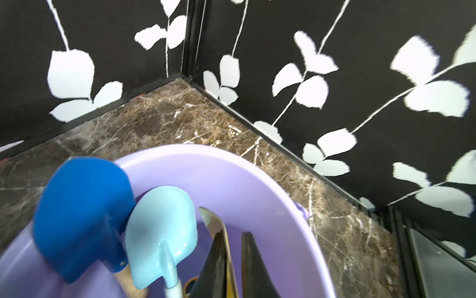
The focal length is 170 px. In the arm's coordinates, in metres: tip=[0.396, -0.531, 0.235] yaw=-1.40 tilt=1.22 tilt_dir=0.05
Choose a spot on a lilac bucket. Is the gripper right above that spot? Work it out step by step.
Lilac bucket: at (225, 185)
Where the gripper would land: (190, 279)
Offset right in the image ≈ 0.010 m
Offset up in the image ≈ 0.066 m
Image right, in the arm's axes = (cos(yaw), sin(yaw)) = (cos(-1.40), sin(-1.40)) = (0.170, -0.985)
Image up, in the arm's axes = (-sin(yaw), cos(yaw)) = (0.985, 0.170)
Move = offset right × image right + offset up × image up = 0.010 × (0.170, -0.985) + 0.066 × (0.985, 0.170) = (0.067, 0.001) m
New position = tip + move = (0.396, -0.531) + (0.067, 0.001) = (0.463, -0.530) m
Length of the move = √(0.067² + 0.001²) = 0.067 m
Lined up (within 0.02 m)? 0.067 ≥ 0.02, so no
